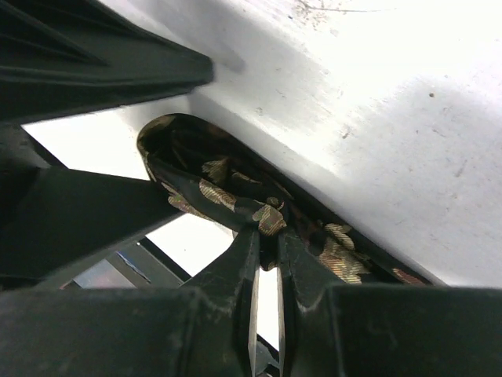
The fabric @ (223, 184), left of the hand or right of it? Left!
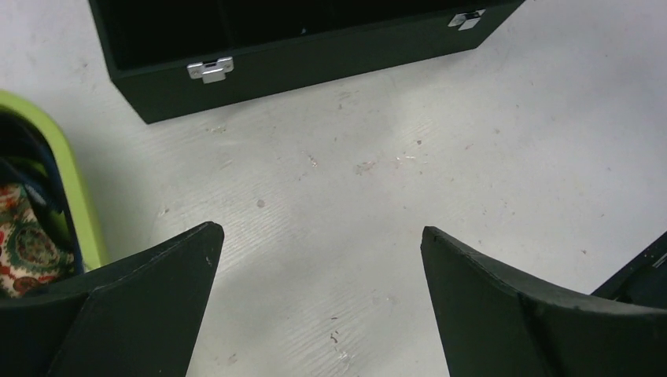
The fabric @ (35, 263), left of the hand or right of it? Left!
